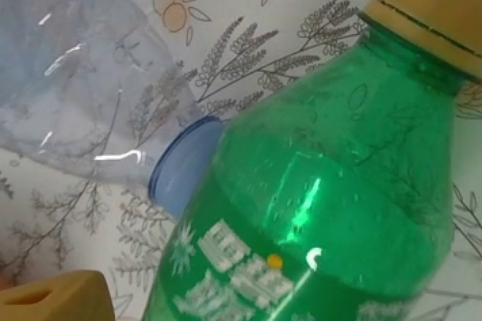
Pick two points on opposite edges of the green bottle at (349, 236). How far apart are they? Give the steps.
Physical span ≈ 5.4 cm
Endpoints: (211, 166), (431, 277)
Apparent span = √((431 - 211)² + (277 - 166)²) = 246 px
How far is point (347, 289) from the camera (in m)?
0.10
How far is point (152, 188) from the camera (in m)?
0.15
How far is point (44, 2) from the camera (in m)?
0.17
